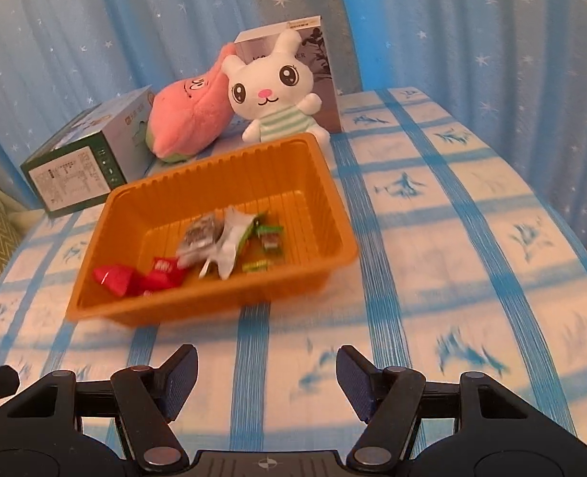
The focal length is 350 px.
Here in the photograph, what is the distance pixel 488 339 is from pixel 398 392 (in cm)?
22.4

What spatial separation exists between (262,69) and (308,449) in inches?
17.41

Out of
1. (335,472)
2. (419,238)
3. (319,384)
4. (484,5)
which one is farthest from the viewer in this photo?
(484,5)

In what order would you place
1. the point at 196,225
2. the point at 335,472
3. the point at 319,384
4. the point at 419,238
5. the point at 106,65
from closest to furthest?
the point at 335,472 < the point at 319,384 < the point at 419,238 < the point at 196,225 < the point at 106,65

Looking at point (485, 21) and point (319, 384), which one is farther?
point (485, 21)

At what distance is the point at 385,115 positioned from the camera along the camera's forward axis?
0.588m

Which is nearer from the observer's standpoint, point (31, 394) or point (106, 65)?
point (31, 394)

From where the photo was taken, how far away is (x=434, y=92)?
26.91 inches

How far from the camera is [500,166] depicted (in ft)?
1.358

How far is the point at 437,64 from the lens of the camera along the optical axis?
2.105 ft

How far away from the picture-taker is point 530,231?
32.6cm

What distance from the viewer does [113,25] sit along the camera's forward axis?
2.274ft

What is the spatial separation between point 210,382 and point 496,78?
75.0 centimetres

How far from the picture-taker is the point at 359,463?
5.3 cm

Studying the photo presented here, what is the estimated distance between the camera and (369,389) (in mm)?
93

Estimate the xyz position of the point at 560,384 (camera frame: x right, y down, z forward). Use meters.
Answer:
(0.210, 0.106, 0.203)

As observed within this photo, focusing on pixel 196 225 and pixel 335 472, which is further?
pixel 196 225

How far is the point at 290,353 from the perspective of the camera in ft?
0.938

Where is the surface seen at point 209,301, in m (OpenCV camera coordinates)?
(-0.074, 0.055, 0.307)

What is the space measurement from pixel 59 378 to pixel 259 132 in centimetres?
45.8

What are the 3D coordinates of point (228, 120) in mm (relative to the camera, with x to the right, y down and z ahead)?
(-110, -207, 596)

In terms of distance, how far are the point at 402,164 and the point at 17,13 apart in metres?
1.117

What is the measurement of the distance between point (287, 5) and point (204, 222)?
0.475 m
